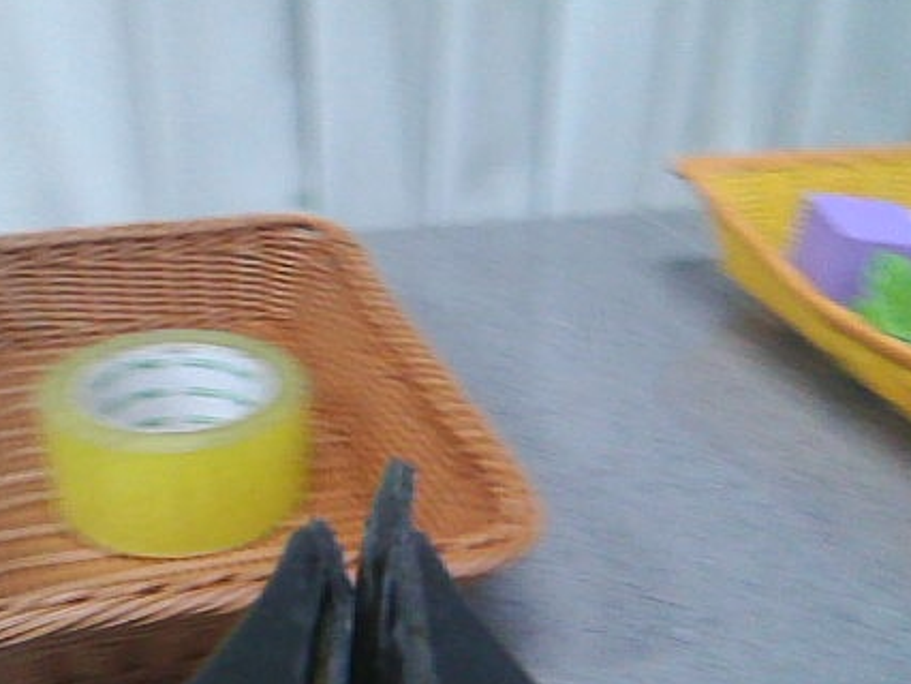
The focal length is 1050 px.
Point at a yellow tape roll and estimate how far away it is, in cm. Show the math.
Pixel: (204, 473)
Edge pixels: (45, 442), (309, 442)
Size in the image = 309 - 45 = 264 px
Actual size ≈ 10.5 cm
Depth = focal length * actual size / size in the image = 1050 * 10.5 / 264 = 41.8 cm
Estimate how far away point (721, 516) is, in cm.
47.5
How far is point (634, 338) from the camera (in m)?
0.648
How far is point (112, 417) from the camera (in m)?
0.441
